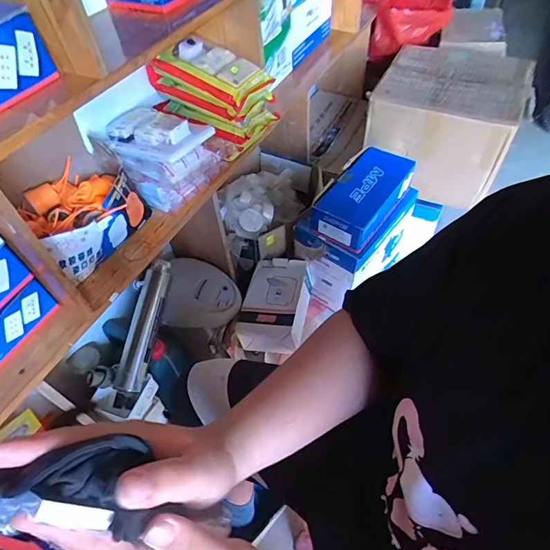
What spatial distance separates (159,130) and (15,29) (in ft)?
0.947

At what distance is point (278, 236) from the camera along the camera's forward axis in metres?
1.067

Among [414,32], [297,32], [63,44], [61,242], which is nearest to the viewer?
[63,44]

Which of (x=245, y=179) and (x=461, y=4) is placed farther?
(x=461, y=4)

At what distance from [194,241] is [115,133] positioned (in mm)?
324

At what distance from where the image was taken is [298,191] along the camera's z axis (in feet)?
4.367

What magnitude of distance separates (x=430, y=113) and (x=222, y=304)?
782mm

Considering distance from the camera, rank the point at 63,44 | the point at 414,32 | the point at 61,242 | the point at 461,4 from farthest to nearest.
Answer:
1. the point at 461,4
2. the point at 414,32
3. the point at 61,242
4. the point at 63,44

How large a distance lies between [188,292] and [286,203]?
42.4 centimetres

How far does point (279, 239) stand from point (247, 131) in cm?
31.3

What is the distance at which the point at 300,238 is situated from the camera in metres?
1.034

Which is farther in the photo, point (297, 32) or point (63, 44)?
point (297, 32)

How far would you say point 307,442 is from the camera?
38.3cm

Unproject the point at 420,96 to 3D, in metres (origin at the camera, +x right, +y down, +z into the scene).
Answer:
(0.424, -0.518, 1.153)

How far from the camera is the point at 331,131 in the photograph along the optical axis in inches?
59.86

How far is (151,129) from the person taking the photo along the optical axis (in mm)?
743

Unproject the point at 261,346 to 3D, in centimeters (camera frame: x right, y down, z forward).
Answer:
(-3.4, 18.2, 100.5)

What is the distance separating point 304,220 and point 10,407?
2.368ft

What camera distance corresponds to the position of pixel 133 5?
68.4 centimetres

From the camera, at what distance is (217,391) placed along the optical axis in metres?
0.608

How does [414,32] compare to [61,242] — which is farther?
[414,32]

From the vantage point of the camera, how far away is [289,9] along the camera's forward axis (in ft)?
3.408

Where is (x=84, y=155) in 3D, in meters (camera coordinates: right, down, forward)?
(-0.366, -0.230, 0.754)
